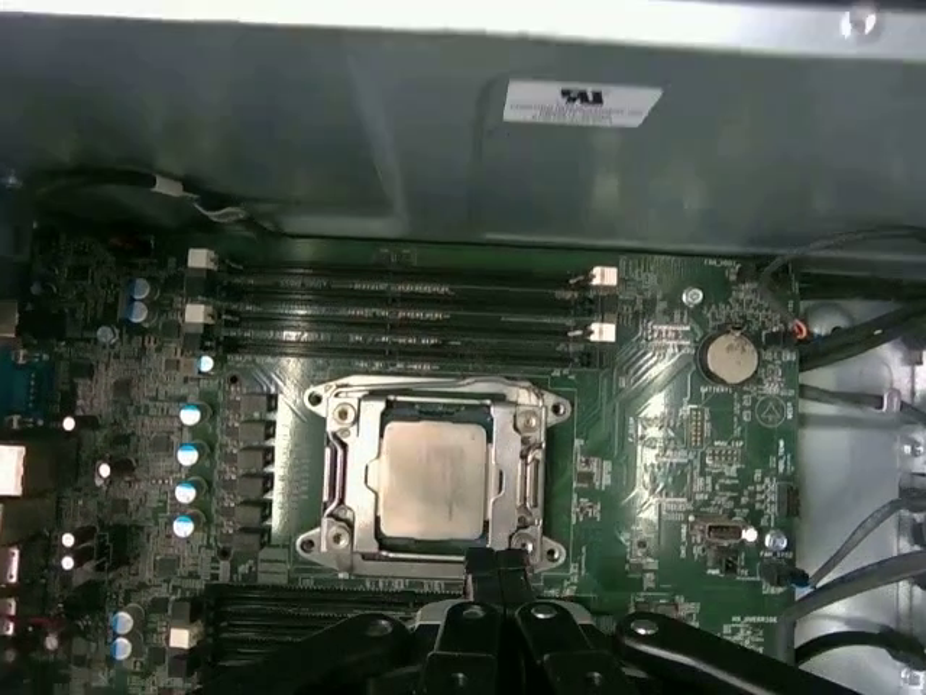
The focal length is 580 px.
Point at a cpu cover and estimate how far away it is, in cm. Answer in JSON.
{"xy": [518, 485], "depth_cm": 21.5}
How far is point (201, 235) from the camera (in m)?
0.224
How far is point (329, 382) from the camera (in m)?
0.220
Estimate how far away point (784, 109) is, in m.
0.113
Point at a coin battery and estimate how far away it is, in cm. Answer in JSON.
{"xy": [728, 355], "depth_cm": 22.0}
